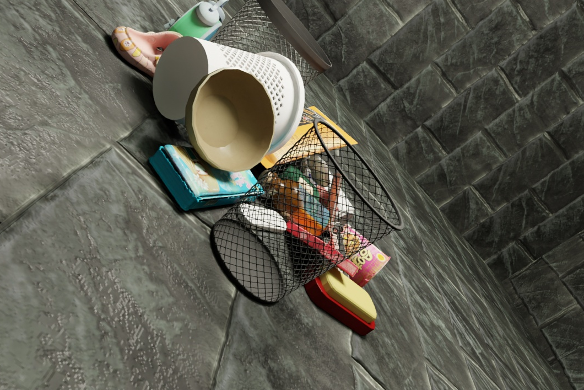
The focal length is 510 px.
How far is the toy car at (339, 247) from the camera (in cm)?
95.1
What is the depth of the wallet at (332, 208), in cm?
102.7
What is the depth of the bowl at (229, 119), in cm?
75.1
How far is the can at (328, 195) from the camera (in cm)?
111.8
